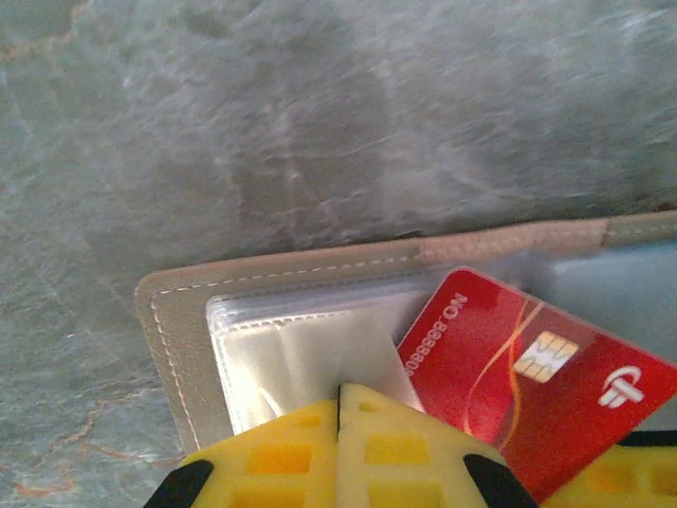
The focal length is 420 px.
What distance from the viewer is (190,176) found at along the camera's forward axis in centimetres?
8.2

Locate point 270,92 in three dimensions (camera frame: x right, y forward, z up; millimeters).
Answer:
(-12, 78, 30)

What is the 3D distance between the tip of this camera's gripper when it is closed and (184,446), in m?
0.045

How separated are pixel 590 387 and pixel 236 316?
7.4 centimetres

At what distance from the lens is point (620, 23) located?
3.20 inches

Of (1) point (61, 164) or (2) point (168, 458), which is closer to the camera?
(1) point (61, 164)

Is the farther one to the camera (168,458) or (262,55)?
(168,458)

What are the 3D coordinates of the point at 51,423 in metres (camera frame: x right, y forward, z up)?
(-0.068, 0.100, -0.041)

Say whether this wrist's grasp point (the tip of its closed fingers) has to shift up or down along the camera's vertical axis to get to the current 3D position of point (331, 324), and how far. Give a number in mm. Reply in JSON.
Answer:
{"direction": "up", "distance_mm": 20}

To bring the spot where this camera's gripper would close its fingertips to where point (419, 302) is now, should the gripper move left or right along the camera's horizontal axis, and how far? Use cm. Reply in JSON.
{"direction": "right", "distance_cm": 1.8}

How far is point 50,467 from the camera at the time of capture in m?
0.105

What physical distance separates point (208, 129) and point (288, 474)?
0.201 feet

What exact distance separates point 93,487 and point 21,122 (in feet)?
0.306

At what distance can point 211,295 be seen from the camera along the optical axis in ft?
0.300

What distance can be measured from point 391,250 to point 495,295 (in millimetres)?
23

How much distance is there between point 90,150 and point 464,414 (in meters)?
0.093

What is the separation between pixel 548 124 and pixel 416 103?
0.097 feet

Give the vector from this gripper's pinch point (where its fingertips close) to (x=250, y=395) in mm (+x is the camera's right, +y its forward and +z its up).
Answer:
(-20, 1, 3)

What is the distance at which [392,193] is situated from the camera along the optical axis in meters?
0.089

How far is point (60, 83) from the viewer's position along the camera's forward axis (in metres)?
0.072

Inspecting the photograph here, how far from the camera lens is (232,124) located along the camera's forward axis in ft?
0.259

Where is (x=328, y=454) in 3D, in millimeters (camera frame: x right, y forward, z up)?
(-1, 66, -32)

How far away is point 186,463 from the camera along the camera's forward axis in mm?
64

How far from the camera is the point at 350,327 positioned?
0.298 ft
